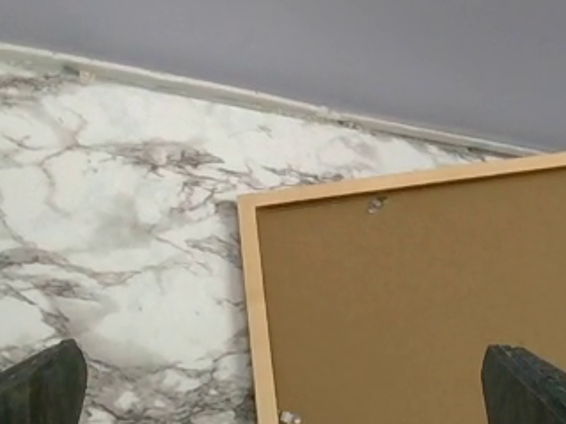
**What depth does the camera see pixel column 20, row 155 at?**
57.3cm

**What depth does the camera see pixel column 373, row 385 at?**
51.0cm

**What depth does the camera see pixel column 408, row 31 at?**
68.2cm

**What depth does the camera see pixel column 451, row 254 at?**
56.8cm

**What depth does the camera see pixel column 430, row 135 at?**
78.3cm

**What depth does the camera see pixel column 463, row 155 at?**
79.2cm

